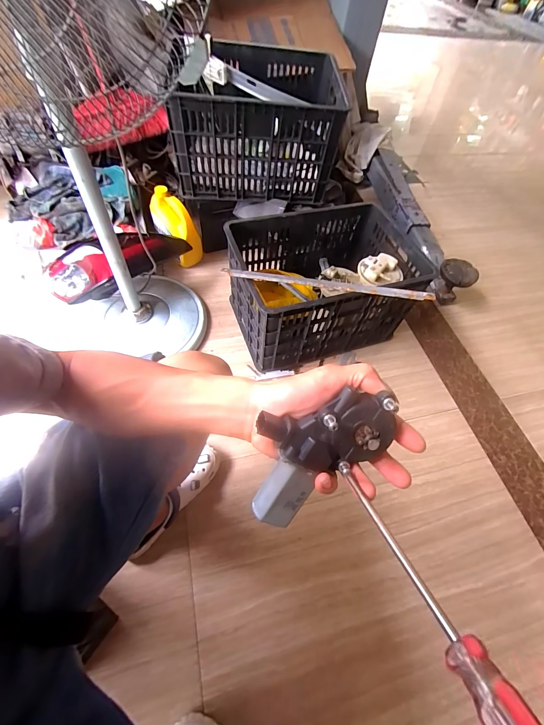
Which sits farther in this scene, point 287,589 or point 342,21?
point 342,21

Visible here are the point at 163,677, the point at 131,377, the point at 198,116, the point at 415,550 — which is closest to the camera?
the point at 131,377

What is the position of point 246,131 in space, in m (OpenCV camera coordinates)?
(-0.066, -0.601, 0.789)

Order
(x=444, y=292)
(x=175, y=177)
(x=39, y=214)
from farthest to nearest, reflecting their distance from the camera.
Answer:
(x=175, y=177)
(x=444, y=292)
(x=39, y=214)

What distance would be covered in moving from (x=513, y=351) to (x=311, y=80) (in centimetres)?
113.9

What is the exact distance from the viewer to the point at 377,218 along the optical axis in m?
0.929

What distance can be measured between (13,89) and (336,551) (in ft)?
3.147

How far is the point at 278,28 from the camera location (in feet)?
3.899

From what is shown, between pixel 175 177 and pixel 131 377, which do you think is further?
pixel 175 177

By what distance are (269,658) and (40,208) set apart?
49.13 inches

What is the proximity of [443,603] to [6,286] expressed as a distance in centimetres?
139.3

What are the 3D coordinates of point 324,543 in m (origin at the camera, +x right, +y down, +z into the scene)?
(0.117, 0.407, 0.684)

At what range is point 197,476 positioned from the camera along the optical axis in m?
0.671

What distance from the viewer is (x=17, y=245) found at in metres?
0.854

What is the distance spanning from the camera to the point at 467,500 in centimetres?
74.3

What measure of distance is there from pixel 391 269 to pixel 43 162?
1.087m

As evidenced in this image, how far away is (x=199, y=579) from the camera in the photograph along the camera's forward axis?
2.058ft

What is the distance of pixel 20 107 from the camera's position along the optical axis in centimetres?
42.0

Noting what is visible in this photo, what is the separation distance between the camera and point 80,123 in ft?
1.487

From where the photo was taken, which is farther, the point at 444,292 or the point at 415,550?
the point at 444,292

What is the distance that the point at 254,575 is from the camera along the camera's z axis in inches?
25.05

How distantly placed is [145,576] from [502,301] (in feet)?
4.588

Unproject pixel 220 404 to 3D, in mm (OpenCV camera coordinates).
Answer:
(-47, 38, 275)
